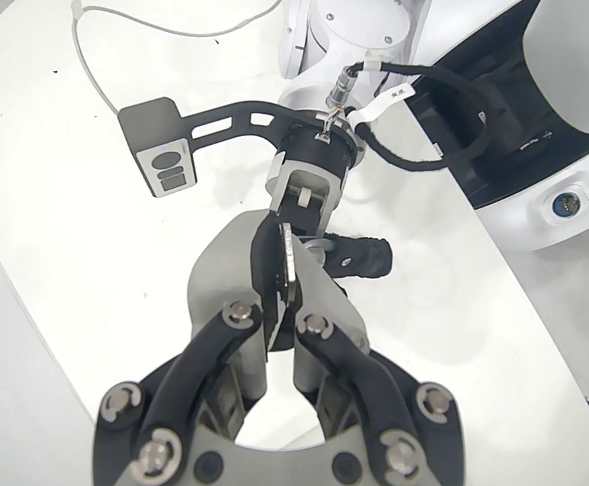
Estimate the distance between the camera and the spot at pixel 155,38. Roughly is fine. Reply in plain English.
The spot at pixel 155,38 appears at a camera distance of 404 mm.
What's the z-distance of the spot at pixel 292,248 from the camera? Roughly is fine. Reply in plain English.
From the viewpoint of this photo, the spot at pixel 292,248 is 125 mm away.
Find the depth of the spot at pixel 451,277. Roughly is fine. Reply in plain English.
In this image, the depth of the spot at pixel 451,277 is roughly 390 mm.
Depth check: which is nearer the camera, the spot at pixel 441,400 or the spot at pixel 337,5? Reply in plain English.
Comparing how far the spot at pixel 441,400 and the spot at pixel 337,5 are from the camera, the nearer is the spot at pixel 441,400.
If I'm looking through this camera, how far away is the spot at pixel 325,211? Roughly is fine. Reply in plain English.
The estimated depth of the spot at pixel 325,211 from the camera is 198 mm.
